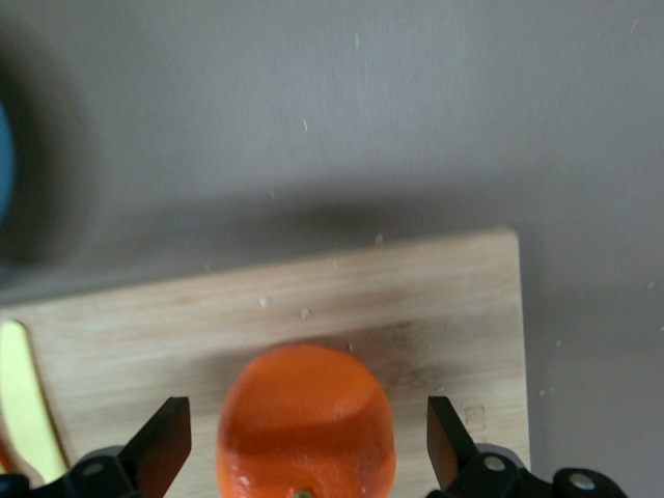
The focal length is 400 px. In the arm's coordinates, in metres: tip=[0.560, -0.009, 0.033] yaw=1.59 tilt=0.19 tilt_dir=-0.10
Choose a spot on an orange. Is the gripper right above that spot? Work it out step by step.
Orange: pixel (305, 425)
Going straight down, the gripper lands at: (310, 405)
Error right in the image ≈ 0.001 m
Error up in the image ≈ 0.008 m (as if seen from straight overhead; perspective puts the point's pixel below the landing spot)
Image right, in the arm's axes = (cos(yaw), sin(yaw)) = (cos(1.59), sin(1.59)) = (-0.019, 1.000)
Image up, in the arm's axes = (-sin(yaw), cos(yaw)) = (-1.000, -0.019)
Move = error right × image right + error up × image up = 0.001 × (-0.019, 1.000) + 0.008 × (-1.000, -0.019) = (-0.008, 0.001) m
Target = tip + move = (0.560, -0.009) + (-0.008, 0.001) = (0.552, -0.008) m
Distance to move = √((-0.008)² + 0.001²) = 0.008 m
Lined up (within 0.02 m)? 0.008 < 0.02, so yes
